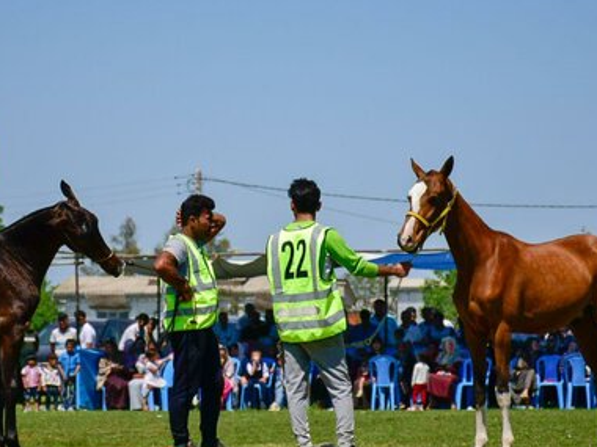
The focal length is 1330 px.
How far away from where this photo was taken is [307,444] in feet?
37.2

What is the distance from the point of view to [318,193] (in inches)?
457

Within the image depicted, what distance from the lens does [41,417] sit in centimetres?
2219

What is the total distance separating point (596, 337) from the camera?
42.3 feet

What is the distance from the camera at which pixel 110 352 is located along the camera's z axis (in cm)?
2813

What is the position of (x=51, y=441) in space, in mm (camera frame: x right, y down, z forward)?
(-2908, 2567, 15568)

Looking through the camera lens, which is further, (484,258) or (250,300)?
(250,300)

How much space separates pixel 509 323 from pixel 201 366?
9.49ft

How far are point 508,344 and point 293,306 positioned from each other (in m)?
2.02

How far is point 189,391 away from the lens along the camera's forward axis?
40.6 ft

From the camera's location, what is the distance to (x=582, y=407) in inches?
1013

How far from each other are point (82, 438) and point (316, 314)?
600 centimetres

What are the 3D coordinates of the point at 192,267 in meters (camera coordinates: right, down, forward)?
(-1.00, 0.41, 12.47)

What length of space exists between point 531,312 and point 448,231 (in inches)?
43.0

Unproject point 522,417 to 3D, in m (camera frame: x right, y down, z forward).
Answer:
(3.36, 2.92, 20.02)

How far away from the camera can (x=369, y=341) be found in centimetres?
2633

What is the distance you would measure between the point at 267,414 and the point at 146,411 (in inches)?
132

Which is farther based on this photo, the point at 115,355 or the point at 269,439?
the point at 115,355

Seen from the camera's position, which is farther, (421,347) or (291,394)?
(421,347)

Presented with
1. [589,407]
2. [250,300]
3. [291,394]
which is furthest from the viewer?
[250,300]

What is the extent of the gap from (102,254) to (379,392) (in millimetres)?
13763

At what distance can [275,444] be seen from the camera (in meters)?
14.6

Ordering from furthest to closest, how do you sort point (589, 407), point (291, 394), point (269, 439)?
point (589, 407) > point (269, 439) > point (291, 394)
